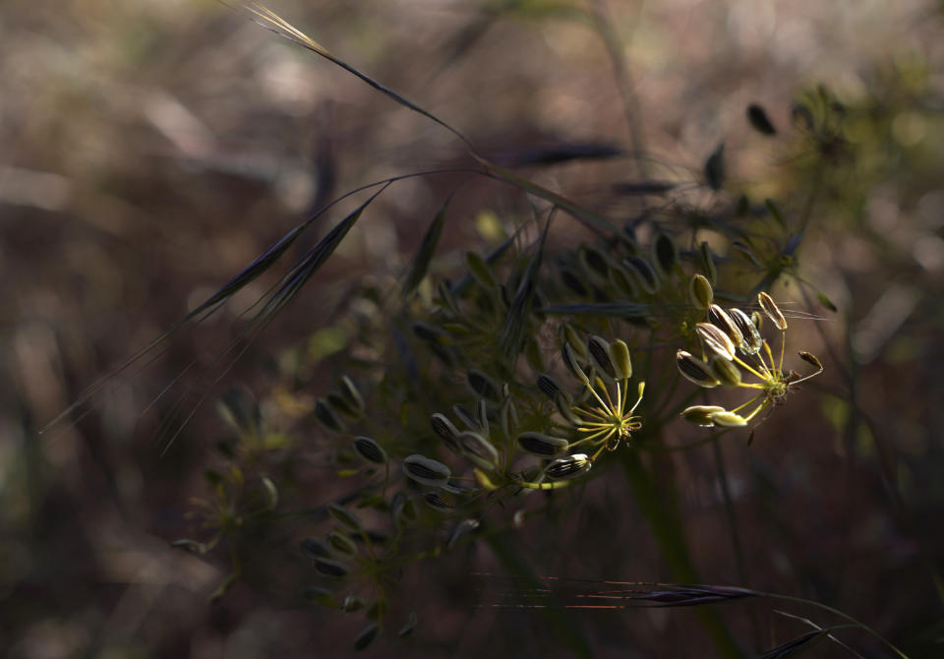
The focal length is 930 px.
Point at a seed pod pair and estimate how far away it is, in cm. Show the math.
Position in the image: (713, 416)
Edge pixels: (681, 412), (746, 421)
Size in the image = sqrt((746 - 681)^2 + (421 - 412)^2) = 66 px
Physical size ≈ 1.3 cm
Distance from the camera = focal length * physical size / size in the image = 930 * 1.3 / 66 = 18.3 cm
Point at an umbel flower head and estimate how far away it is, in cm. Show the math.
Position in the image: (738, 359)
Edge pixels: (701, 276), (746, 424)
Size in the image = sqrt((746 - 701)^2 + (424 - 276)^2) = 155 px
Physical size ≈ 3.0 cm
Distance from the camera = focal length * physical size / size in the image = 930 * 3.0 / 155 = 18.0 cm
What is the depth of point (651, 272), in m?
0.21
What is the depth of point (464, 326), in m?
0.23
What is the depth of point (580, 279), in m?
0.23
